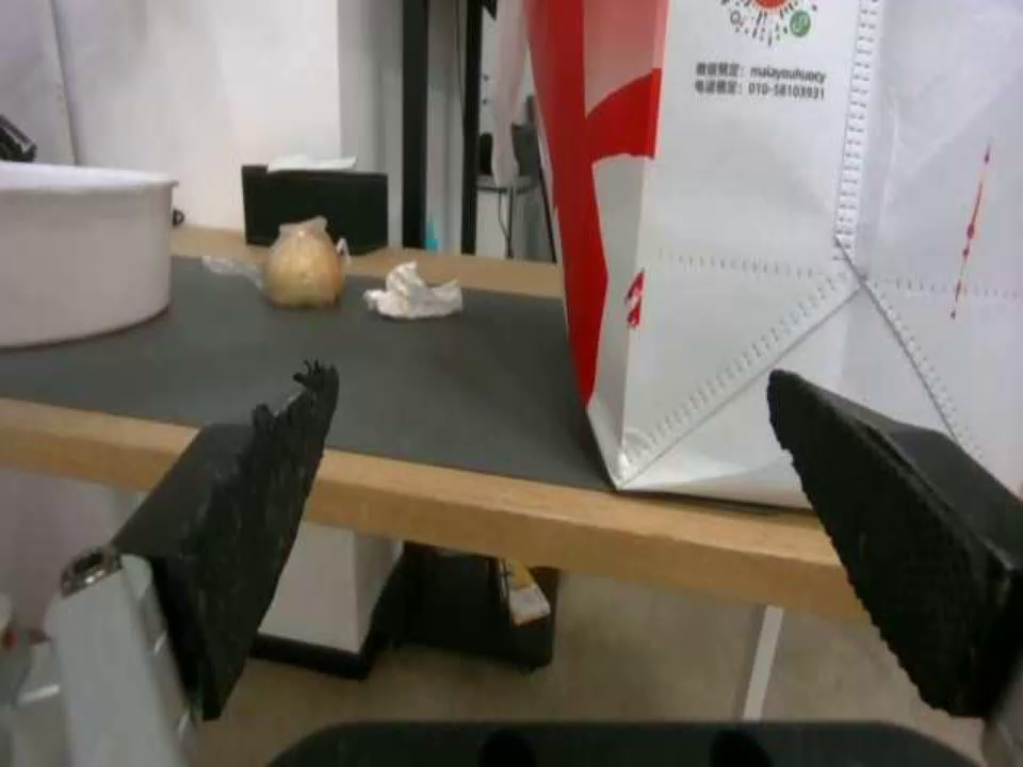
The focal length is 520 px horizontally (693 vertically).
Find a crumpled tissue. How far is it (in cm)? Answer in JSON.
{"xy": [415, 293], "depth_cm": 53.0}
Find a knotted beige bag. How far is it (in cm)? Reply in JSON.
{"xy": [303, 264], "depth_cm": 53.2}
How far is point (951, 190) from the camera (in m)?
0.232
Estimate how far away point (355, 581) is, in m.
1.137
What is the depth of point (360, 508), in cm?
27.0
